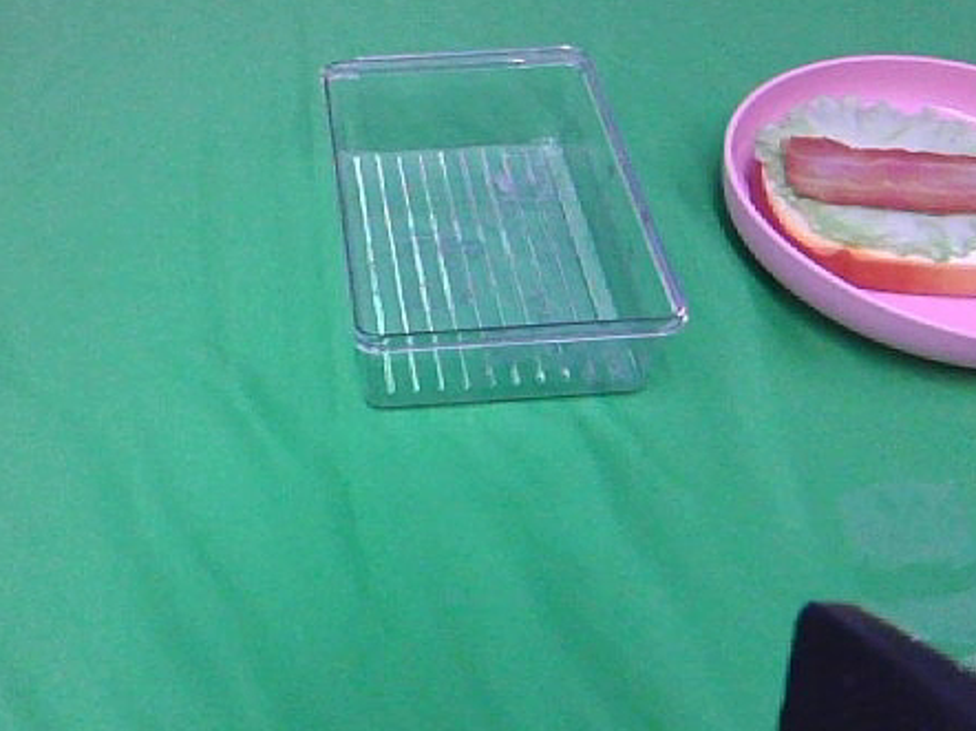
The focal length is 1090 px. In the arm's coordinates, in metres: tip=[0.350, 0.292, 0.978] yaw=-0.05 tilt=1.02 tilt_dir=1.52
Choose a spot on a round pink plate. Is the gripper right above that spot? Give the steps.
Round pink plate: pixel (970, 332)
Where the gripper would land: below the image
Offset right in the image ≈ 0.261 m
Offset up in the image ≈ 0.249 m
Image right, in the arm's axes = (cos(yaw), sin(yaw)) = (cos(-0.05), sin(-0.05)) = (0.999, -0.050)
Image up, in the arm's axes = (-sin(yaw), cos(yaw)) = (0.050, 0.999)
Move = offset right × image right + offset up × image up = 0.261 × (0.999, -0.050) + 0.249 × (0.050, 0.999) = (0.273, 0.236) m
Goal = tip + move = (0.350, 0.292) + (0.273, 0.236) = (0.623, 0.528) m
Distance to move = √(0.273² + 0.236²) = 0.361 m
Lined up (within 0.02 m)? 0.361 ≥ 0.02, so no
